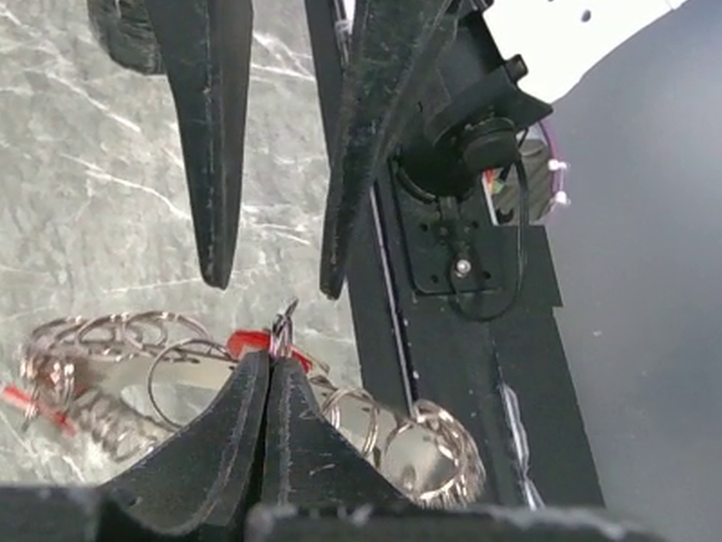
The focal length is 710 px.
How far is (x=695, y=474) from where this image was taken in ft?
1.668

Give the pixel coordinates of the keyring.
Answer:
(132, 376)

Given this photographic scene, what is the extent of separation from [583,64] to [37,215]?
0.357 metres

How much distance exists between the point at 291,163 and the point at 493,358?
0.668ft

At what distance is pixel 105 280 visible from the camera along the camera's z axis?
1.510 ft

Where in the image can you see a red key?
(248, 340)

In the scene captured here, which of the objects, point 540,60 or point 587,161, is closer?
point 540,60

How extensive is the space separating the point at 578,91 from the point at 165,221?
363mm

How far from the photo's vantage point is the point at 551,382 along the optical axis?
0.505 metres

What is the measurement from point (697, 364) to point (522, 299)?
143 mm

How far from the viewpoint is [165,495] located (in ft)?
0.245

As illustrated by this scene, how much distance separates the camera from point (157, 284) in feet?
1.535

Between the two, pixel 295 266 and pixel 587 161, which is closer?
pixel 295 266

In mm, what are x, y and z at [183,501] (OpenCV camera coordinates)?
(-19, 25, 74)

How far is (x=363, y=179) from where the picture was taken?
14.1cm

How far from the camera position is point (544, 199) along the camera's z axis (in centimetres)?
56.1

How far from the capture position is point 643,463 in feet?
1.644

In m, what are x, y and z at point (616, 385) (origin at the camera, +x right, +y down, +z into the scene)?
(0.182, 0.082, 0.519)

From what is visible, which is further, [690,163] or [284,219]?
[690,163]
